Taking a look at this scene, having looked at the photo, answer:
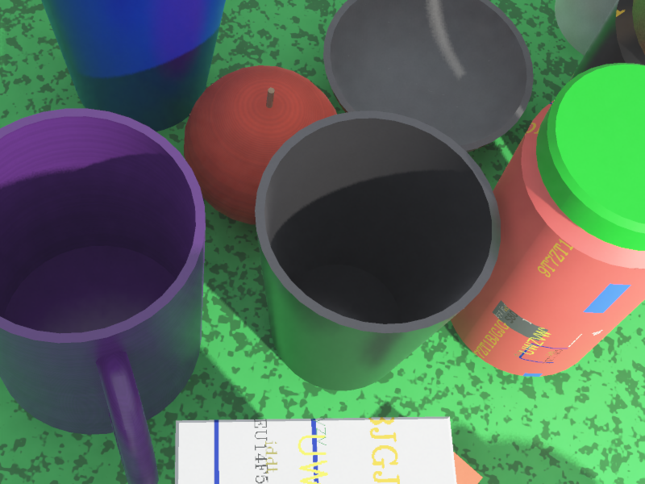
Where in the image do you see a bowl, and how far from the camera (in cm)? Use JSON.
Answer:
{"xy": [431, 64], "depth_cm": 47.3}

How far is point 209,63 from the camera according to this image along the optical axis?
0.427m

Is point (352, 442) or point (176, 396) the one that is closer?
point (352, 442)

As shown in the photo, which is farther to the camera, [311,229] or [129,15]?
[311,229]

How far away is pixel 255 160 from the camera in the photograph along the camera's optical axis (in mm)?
382

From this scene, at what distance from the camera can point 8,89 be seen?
44.5cm

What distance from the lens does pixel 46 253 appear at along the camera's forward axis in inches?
15.83

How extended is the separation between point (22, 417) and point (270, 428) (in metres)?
0.178

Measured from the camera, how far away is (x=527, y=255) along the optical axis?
335 mm

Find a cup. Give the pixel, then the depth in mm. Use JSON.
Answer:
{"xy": [369, 243], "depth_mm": 406}

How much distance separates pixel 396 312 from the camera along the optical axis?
41.6 cm

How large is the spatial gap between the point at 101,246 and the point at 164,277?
0.029m

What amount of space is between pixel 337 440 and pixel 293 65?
0.263 metres

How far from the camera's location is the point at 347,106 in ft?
1.406

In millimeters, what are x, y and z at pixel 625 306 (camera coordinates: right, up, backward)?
(104, -22, -347)

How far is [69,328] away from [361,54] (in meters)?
0.182

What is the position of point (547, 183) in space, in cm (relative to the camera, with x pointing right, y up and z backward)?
(7.0, 1.8, -31.2)

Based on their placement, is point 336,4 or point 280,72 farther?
point 336,4

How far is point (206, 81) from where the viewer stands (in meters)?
0.450
